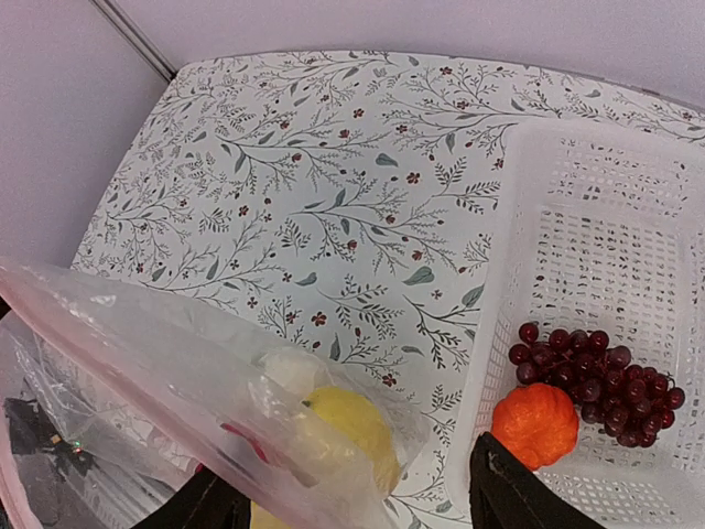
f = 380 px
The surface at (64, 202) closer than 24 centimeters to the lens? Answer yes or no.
No.

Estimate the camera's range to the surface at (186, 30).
61.3 centimeters.

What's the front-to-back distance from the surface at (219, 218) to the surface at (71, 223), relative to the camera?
11.3 centimeters.

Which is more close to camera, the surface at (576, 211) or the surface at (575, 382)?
The surface at (575, 382).

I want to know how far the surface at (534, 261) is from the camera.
36.4 centimeters.

